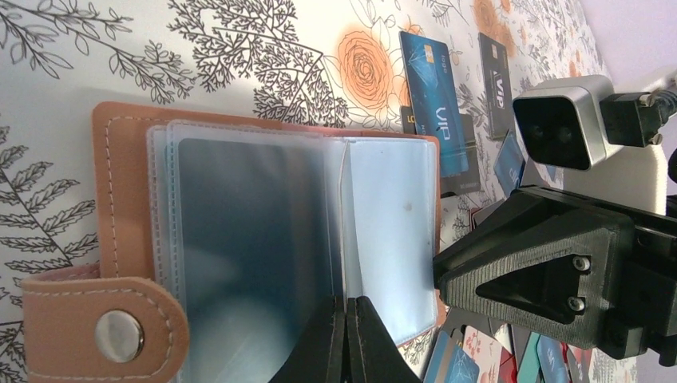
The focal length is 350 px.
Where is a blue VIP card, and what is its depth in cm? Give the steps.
Pixel: (424, 51)
Endpoints: (422, 37), (448, 176)
Apparent span = √((448 - 422)² + (176 - 37)²) = 141 px
True span ≈ 8.6 cm
Depth = focal length × true span / apparent span = 350 × 8.6 / 141 = 21.3 cm
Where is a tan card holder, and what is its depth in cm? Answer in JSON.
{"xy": [76, 351], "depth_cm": 7.4}
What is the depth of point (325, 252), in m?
0.128
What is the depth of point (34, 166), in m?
0.083
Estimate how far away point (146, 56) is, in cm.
10.2
